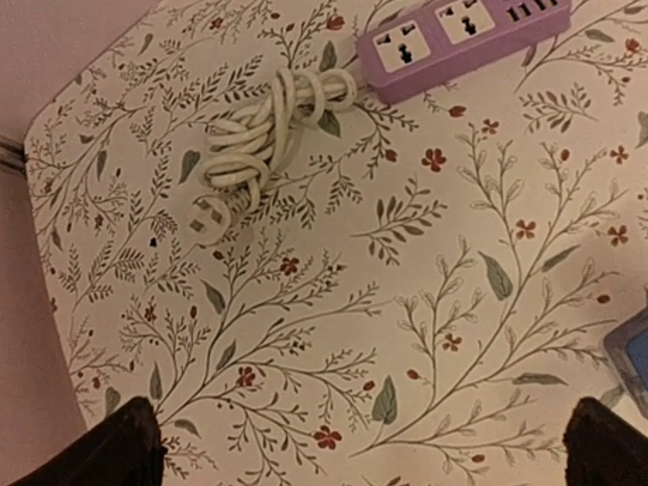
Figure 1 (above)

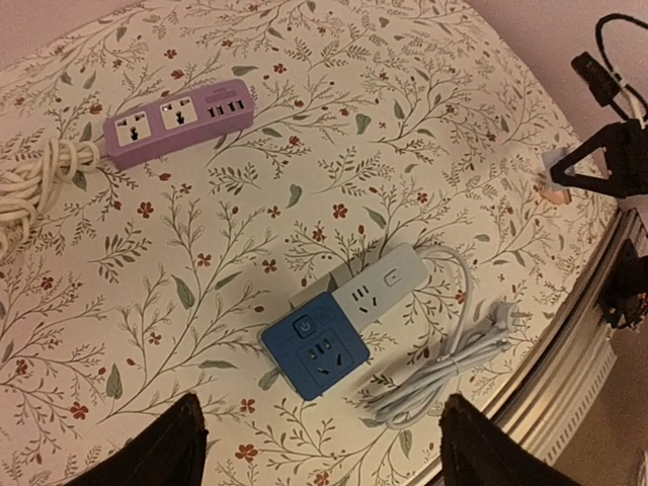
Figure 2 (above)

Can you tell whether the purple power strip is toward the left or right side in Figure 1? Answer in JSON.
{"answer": "right"}
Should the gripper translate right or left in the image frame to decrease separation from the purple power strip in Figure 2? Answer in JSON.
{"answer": "left"}
